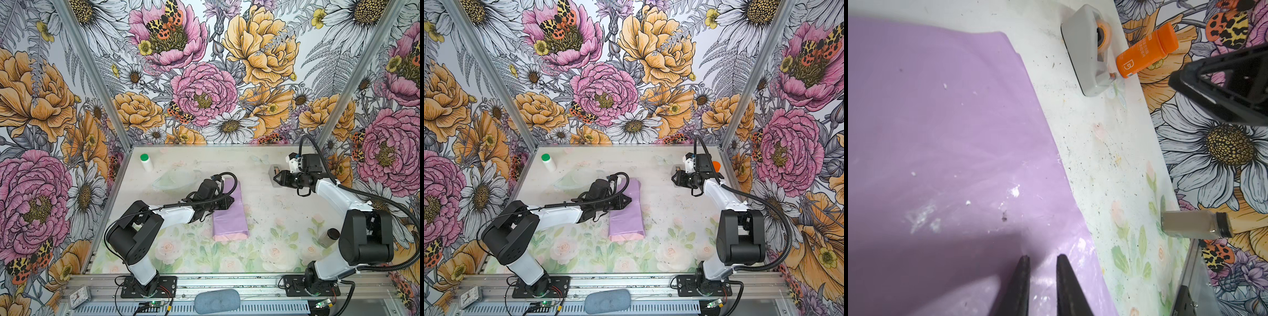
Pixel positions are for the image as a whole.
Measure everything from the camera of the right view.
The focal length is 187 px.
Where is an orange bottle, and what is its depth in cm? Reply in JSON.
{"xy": [1146, 50], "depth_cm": 38.2}
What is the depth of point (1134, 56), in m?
0.399
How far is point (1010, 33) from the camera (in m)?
0.229
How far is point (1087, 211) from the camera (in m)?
0.254
